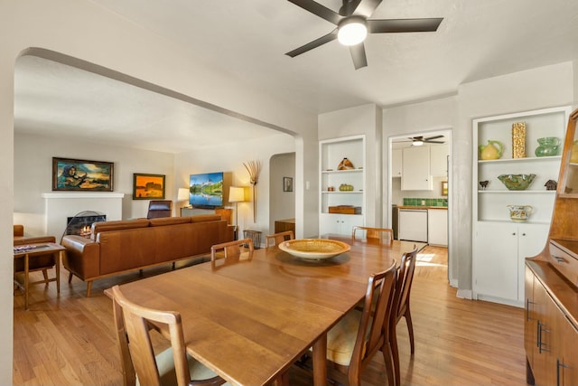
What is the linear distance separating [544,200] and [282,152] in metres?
4.23

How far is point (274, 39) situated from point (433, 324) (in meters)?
2.90

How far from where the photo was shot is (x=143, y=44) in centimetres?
202

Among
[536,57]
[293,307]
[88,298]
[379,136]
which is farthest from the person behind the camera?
[379,136]

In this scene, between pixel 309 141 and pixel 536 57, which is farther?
pixel 309 141

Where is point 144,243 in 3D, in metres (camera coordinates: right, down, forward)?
(-1.95, 0.68, 3.51)

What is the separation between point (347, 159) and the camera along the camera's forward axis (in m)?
4.22

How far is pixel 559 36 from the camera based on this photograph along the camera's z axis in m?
2.17

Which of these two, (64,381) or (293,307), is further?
(64,381)

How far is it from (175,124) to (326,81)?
3.11 m

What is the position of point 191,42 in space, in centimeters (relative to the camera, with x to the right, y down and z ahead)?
(-84, -129, 223)

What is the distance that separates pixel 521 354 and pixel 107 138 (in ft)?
24.9

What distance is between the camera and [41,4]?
60.1 inches

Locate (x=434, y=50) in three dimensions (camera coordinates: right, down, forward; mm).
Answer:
(1318, -1289, 2359)

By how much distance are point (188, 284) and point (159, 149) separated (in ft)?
23.3

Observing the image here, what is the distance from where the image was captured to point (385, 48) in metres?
2.32

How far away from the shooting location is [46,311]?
2670mm

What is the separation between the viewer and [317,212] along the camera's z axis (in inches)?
170

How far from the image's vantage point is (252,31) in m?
2.08

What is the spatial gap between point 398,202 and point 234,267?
19.6 feet

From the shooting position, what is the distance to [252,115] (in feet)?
10.00

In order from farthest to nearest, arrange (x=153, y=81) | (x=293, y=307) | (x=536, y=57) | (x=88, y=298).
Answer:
1. (x=88, y=298)
2. (x=536, y=57)
3. (x=153, y=81)
4. (x=293, y=307)

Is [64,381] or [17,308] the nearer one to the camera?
[64,381]
